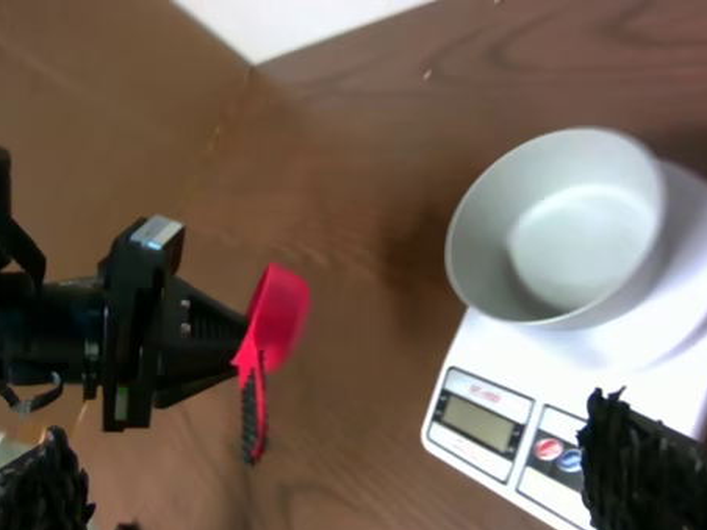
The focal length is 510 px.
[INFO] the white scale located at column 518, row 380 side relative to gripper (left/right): right
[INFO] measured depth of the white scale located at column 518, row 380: 32 cm
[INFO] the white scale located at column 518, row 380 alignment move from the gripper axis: 13 cm to the right / 12 cm down
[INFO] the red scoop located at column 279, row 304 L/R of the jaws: left
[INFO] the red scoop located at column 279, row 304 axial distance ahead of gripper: 17 cm
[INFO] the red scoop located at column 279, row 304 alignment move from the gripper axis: 2 cm to the left / 5 cm down
